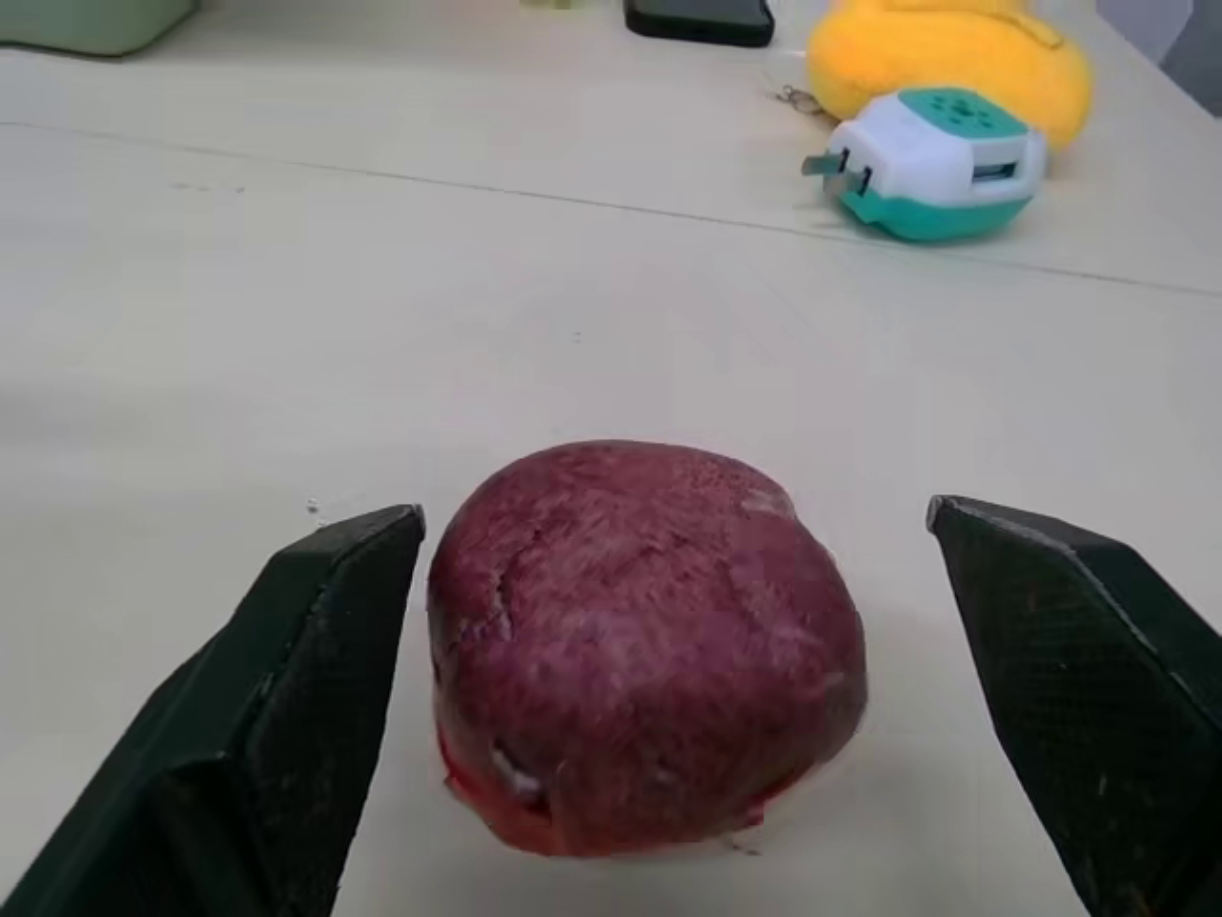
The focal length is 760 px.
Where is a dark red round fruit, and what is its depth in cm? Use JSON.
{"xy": [650, 671], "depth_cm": 7.7}
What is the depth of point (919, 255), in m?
0.251
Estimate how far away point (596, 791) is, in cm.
7.6
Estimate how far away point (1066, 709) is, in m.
0.072
